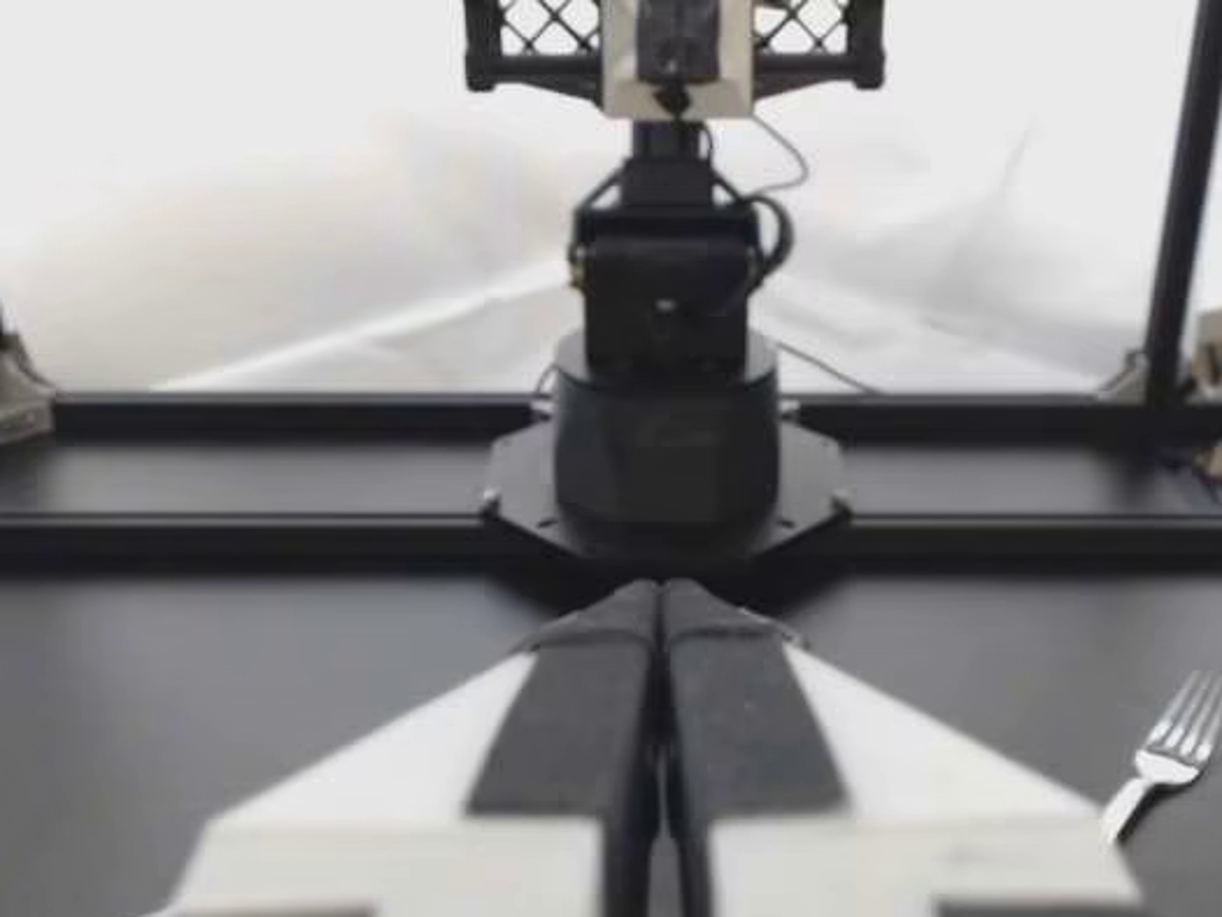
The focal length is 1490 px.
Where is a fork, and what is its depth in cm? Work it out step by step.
Location: (1174, 755)
Edges: (1142, 741), (1196, 778)
Apparent span = √((1196 - 1142)² + (778 - 741)²) = 65 px
Real span ≈ 2.7 cm
Distance = focal length · real span / apparent span = 1490 · 2.7 / 65 = 61.9 cm
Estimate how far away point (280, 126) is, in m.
0.978
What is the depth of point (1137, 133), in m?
0.995
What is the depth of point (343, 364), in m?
1.028
